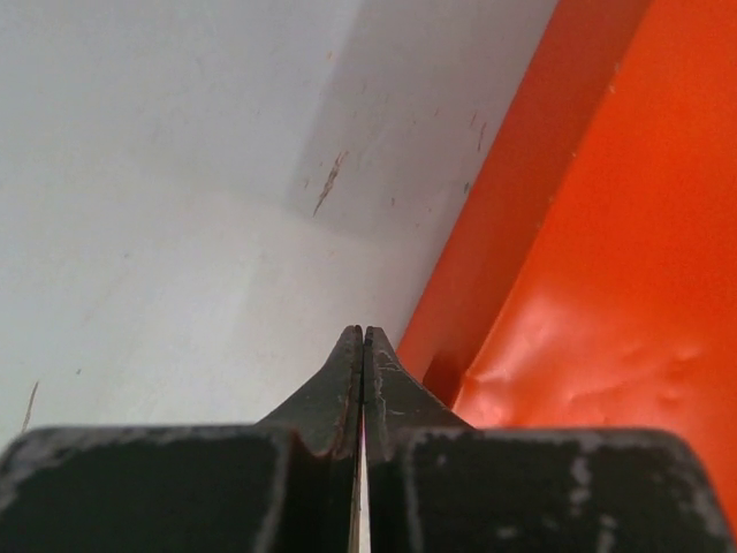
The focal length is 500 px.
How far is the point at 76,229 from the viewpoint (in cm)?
16.7

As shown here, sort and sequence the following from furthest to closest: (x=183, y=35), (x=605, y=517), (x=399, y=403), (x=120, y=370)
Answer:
(x=120, y=370) → (x=183, y=35) → (x=399, y=403) → (x=605, y=517)

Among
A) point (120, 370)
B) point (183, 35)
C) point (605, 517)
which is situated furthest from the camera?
point (120, 370)

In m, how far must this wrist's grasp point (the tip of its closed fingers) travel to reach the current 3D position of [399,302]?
0.04

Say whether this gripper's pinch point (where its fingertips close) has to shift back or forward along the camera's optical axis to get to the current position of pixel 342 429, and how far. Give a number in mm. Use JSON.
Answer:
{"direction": "back", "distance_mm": 73}

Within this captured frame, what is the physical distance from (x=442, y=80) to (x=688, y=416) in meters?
0.16

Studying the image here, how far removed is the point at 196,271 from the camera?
0.17m

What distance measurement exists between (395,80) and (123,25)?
0.09 metres

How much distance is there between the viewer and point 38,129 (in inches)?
6.21

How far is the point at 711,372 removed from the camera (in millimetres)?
187

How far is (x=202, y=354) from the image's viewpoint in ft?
0.59

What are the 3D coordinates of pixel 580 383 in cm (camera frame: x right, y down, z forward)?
(7.9, 4.0, 18.4)

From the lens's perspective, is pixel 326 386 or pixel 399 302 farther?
pixel 399 302

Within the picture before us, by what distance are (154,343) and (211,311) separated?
0.079 ft

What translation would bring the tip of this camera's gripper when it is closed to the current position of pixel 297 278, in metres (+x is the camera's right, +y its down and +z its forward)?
(-0.024, -0.018, 0.028)

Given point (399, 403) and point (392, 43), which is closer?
point (399, 403)

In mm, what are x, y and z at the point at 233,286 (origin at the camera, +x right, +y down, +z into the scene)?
(-48, 4, 176)

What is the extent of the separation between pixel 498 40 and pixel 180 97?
0.11 meters

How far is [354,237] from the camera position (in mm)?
176

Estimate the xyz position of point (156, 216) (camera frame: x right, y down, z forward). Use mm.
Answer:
(-72, -20, 168)

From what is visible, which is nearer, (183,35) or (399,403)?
(399,403)

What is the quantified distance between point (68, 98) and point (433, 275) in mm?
134

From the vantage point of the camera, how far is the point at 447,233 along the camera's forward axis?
0.18 m

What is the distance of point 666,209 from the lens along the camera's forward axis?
174mm

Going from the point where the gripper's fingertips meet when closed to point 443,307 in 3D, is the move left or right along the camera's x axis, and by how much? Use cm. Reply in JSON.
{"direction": "right", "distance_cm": 2.7}

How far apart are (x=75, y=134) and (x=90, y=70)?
0.02 m

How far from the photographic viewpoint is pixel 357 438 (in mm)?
71
